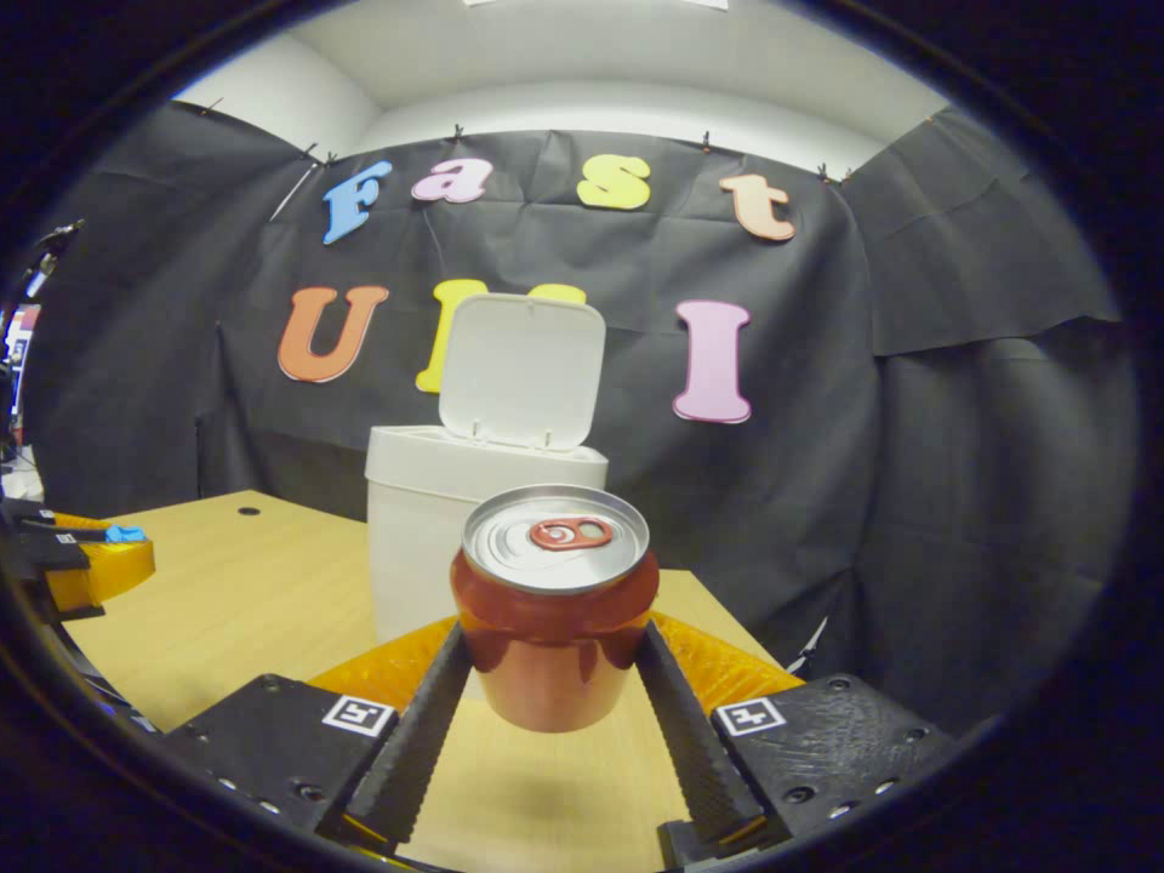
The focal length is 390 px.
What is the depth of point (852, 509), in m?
0.70
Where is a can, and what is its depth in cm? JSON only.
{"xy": [551, 565], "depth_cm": 10.0}
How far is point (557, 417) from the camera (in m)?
0.47
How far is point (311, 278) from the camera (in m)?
0.82
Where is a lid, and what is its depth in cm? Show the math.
Location: (524, 341)
Endpoints: (445, 359), (598, 381)
Apparent size = √((598 − 445)² + (381 − 359)²) = 155 px
Real size ≈ 19.2 cm
Distance = focal length × real size ÷ apparent size = 390 × 19.2 ÷ 155 = 48.3 cm
